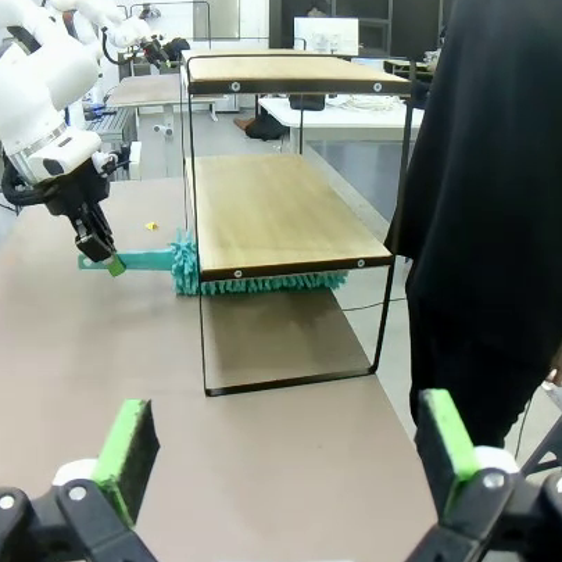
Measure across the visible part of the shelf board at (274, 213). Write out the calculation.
True span ~ 18.6 cm
Endpoints: (198, 219), (350, 209)
Span in pixels = sqrt((350 - 198)**2 + (219 - 209)**2) = 152 px
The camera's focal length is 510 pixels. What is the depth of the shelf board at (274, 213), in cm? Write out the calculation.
Distance from the camera = focal length * true span / span in pixels = 510 * 18.6 / 152 = 62.4 cm
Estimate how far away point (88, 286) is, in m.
0.796
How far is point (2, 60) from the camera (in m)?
0.499
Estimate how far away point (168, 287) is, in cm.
77.3
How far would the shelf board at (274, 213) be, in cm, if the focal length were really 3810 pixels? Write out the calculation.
Distance from the camera = focal length * true span / span in pixels = 3810 * 18.6 / 152 = 466.2 cm
